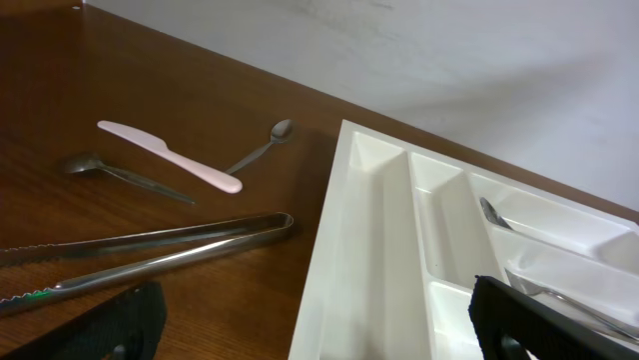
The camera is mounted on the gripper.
Along the gripper's forward direction, how far do the fingertips have left to the spoon @ (x=283, y=129)?
1. 19.2 cm
2. 37.7 cm
3. 74.2 cm
4. 9.8 cm
2
Is the arm lined up on the spoon @ (x=283, y=129), give or take 5 cm?
1. Yes
2. No
2
